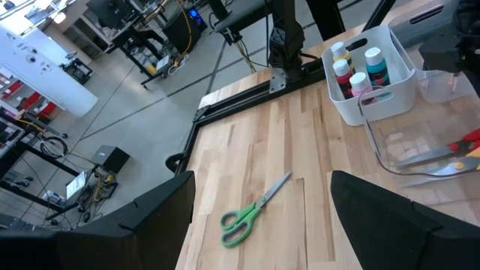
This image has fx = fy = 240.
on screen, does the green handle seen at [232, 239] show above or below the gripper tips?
Below

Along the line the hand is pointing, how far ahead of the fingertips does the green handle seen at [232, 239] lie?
28.0 cm

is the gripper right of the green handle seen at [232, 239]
Yes

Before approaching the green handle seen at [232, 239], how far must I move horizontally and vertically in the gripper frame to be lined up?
3.0 cm left, 29.5 cm down

